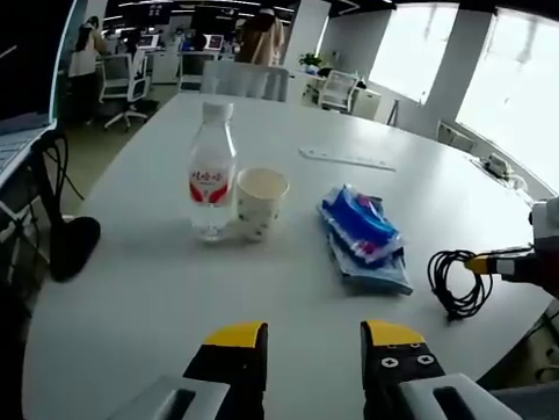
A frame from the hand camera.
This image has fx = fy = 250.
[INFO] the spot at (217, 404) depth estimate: 5 centimeters
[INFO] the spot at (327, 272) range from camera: 31 centimeters
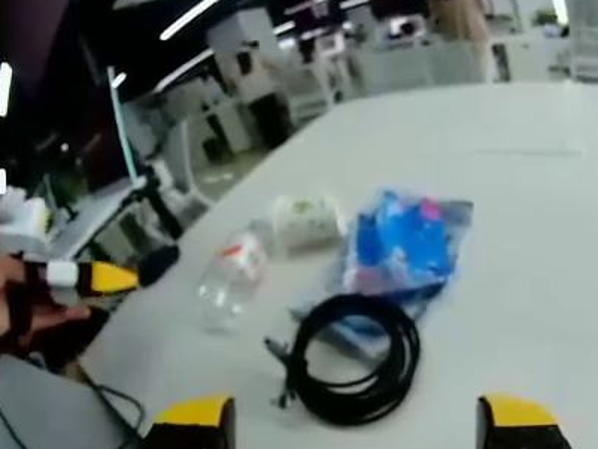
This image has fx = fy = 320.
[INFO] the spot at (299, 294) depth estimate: 35 centimeters
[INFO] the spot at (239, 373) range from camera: 28 centimeters
